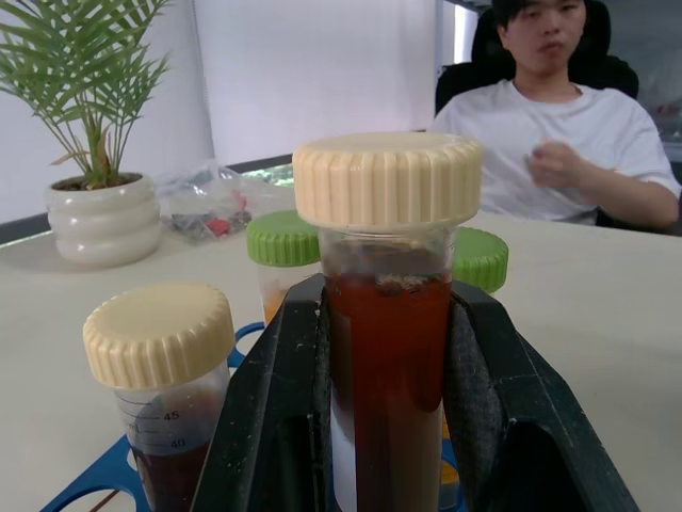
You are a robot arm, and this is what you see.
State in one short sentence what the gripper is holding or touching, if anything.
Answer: The gripper is holding a clear tube of reddish-brown liquid with a cream cap.
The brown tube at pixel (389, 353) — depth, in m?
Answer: 0.07m
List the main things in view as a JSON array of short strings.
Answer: ["tubes with cream caps", "tubes with green caps", "blue rack", "black gripper fingers", "potted plant", "clear plastic bag", "table", "person in a white T-shirt", "black chair"]
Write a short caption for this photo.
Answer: Capped tubes on a table by a potted plant
